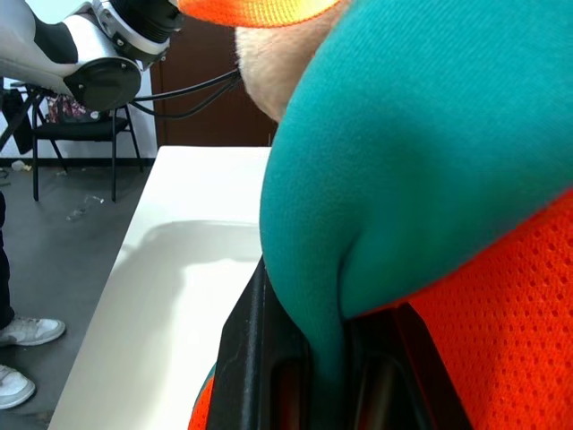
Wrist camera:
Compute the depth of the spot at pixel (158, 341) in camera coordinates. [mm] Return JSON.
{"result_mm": 282}
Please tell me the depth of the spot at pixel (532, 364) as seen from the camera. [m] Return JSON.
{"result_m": 0.083}
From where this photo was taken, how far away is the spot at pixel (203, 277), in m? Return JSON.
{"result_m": 0.355}
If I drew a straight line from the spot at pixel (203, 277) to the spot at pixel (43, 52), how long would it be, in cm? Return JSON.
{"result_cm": 24.1}
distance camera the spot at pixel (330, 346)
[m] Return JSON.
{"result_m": 0.062}
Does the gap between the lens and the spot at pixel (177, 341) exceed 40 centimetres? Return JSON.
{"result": false}
